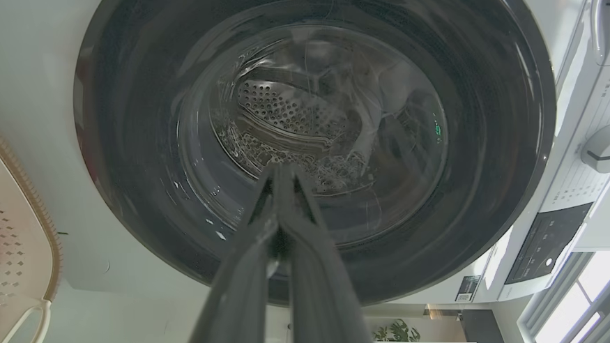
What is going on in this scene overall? A gripper is pointed at the dark, round glass door of a white front-loading washing machine. Fabric and bubbles can be seen through the glass. Part of a pale basket with holes is at the left, and a bright window and some green leaves are in the background.
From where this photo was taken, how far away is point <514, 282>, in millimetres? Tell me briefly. Point <514, 282> sits 573 mm from the camera.
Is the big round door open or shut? Shut
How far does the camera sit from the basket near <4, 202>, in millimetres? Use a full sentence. The camera's distance to the basket near <4, 202> comes out to 366 mm.
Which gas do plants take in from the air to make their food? Plants take in carbon dioxide to make their food.
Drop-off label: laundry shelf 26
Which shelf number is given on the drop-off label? The drop-off label gives shelf number 26.
